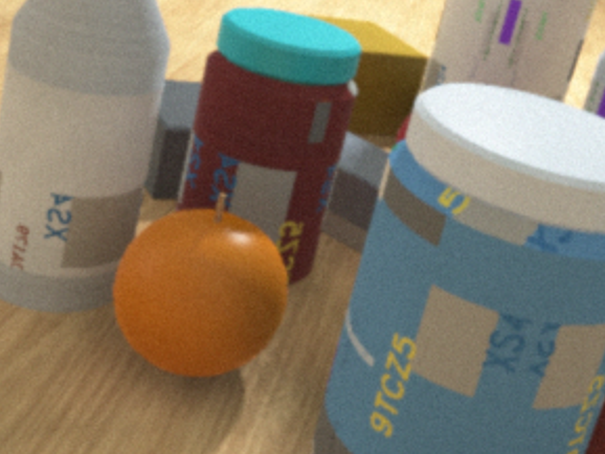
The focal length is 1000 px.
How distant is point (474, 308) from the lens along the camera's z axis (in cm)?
26.7

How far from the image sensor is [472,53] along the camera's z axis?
564mm

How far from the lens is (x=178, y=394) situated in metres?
0.359

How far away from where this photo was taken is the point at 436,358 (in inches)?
10.91

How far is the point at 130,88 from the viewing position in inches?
14.08

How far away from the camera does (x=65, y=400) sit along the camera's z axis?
34.4cm

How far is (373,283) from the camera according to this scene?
0.959ft

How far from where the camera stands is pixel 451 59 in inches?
22.65

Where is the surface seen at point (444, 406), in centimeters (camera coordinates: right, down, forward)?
(4.0, 5.0, 28.0)

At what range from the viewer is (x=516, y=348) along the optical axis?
0.269 meters
